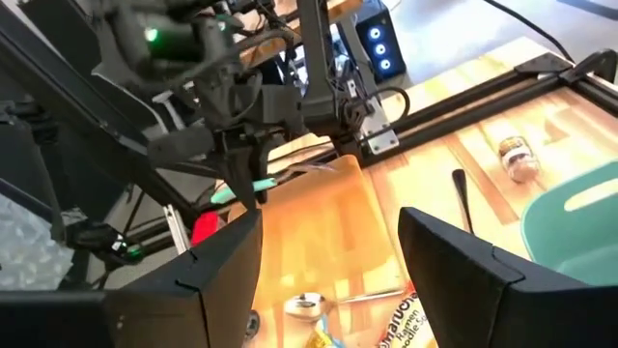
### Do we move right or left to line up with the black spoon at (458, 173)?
right

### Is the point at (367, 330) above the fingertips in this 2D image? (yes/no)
No

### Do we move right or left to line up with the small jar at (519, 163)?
right

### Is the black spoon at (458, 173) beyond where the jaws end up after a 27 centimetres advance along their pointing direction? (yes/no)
Yes

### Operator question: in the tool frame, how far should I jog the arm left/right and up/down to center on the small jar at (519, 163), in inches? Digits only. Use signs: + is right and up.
(10.8, -3.3)

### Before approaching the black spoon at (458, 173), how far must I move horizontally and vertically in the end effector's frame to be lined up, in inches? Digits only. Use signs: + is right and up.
(8.9, -4.7)

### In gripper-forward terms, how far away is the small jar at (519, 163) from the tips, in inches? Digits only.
11.9

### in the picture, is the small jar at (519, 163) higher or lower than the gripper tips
Higher

